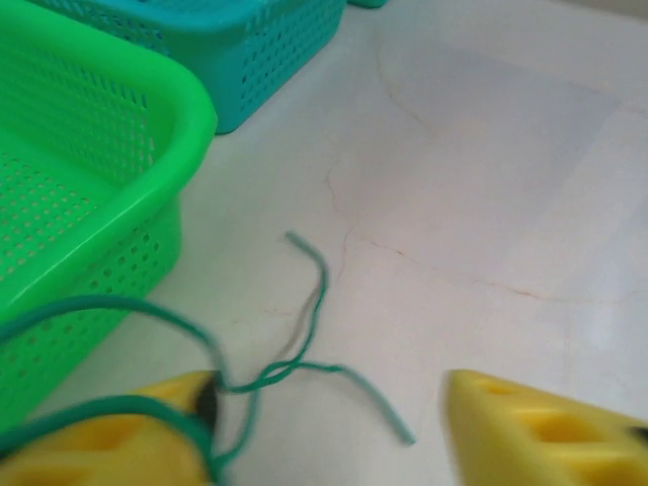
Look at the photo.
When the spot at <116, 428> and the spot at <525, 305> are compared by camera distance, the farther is the spot at <525, 305>.
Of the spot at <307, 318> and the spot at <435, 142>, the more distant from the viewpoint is the spot at <435, 142>.
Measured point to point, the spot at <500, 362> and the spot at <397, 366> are 2 in apart.
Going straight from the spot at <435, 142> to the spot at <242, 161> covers 6 in.
